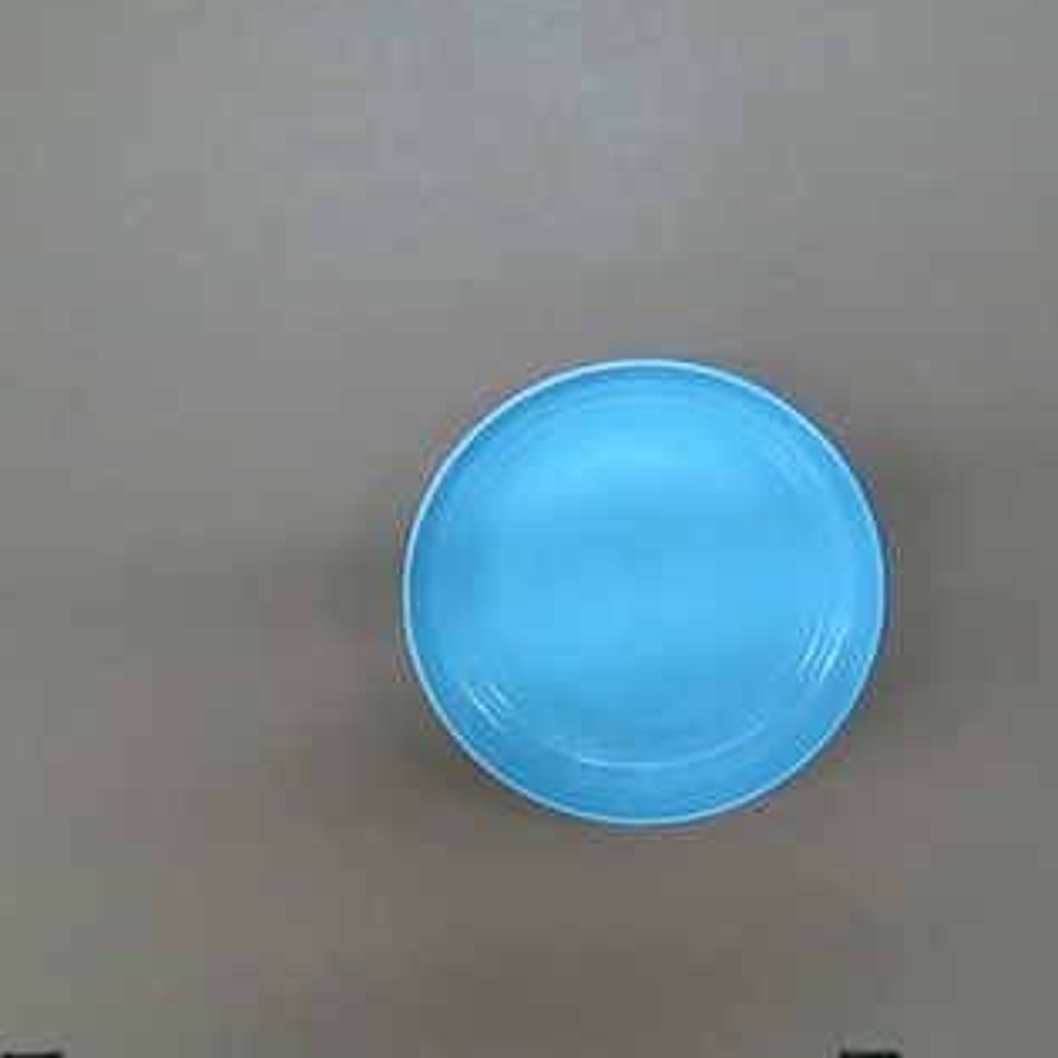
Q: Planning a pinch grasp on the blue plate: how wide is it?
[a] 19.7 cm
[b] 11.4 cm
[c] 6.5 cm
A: [a] 19.7 cm
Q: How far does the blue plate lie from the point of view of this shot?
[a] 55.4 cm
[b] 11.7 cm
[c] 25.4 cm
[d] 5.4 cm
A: [a] 55.4 cm
